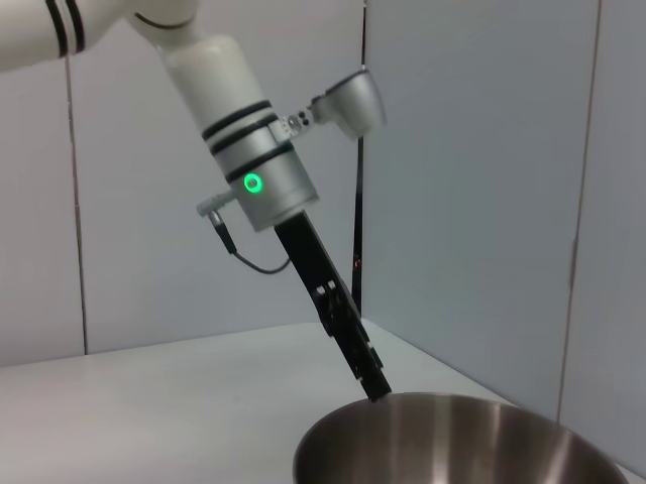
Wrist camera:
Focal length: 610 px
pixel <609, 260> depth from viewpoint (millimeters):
567
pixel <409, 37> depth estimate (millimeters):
812
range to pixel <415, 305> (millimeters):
863
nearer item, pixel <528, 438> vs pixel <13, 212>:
pixel <528, 438>
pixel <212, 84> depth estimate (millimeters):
399
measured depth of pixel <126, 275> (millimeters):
823
